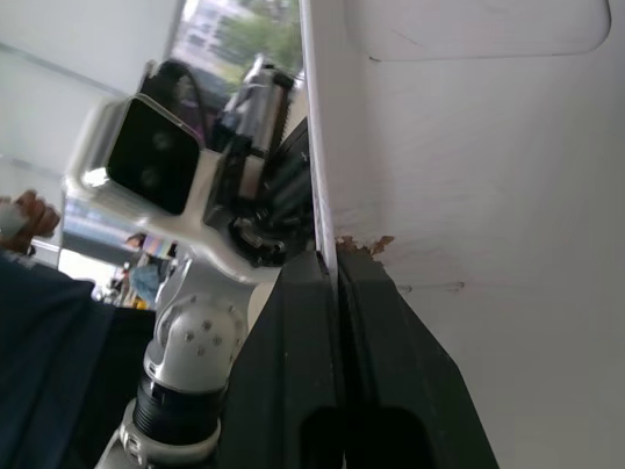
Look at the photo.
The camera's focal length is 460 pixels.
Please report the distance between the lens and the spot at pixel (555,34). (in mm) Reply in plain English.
That's 132 millimeters.
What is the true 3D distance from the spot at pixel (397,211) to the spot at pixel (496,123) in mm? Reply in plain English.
Somewhere around 37 millimeters.
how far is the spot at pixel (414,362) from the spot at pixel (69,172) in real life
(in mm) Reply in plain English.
Estimated: 155 millimeters.
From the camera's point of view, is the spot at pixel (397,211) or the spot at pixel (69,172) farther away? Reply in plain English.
That's the spot at pixel (69,172).
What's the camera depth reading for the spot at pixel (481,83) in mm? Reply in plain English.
Maybe 122 millimeters.
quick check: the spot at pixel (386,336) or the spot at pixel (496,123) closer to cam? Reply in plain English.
Looks like the spot at pixel (386,336).
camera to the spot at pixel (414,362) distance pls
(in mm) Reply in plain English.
Close to 65 millimeters.
